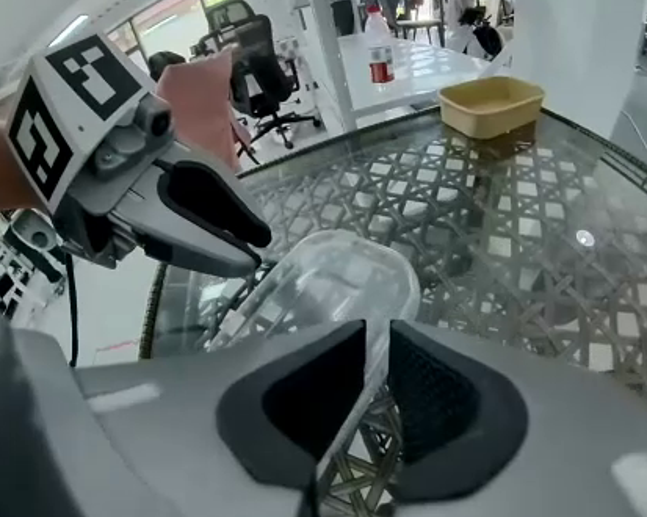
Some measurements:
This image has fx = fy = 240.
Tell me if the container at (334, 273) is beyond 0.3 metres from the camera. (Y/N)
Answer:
N
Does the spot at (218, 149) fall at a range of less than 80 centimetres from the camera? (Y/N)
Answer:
N
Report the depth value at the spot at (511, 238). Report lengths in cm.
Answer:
17.6 centimetres
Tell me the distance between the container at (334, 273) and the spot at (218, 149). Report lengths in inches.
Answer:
47.1 inches
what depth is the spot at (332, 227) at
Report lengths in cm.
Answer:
26.1 centimetres
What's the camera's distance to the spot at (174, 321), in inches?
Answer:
9.9 inches
